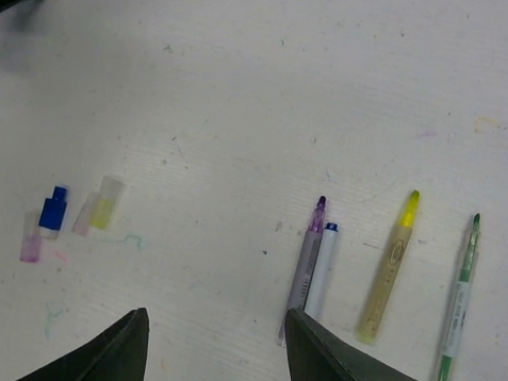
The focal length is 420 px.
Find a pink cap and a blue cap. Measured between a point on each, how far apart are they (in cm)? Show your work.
Pink cap: at (29, 242), depth ≈ 32.9 cm
Blue cap: at (54, 209), depth ≈ 31.4 cm
Offset across the image ≈ 3.6 cm
Depth offset = 32.9 - 31.4 = 1.5 cm
Total distance = sqrt(offset across the image^2 + depth offset^2) = sqrt(3.6^2 + 1.5^2) = 3.9 cm
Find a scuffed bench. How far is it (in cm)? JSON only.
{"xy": [220, 106], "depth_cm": 30.5}
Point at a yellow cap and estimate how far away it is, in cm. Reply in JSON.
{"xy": [100, 206], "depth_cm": 31.7}
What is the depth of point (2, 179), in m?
0.336
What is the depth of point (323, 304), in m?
0.285
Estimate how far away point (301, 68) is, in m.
0.296
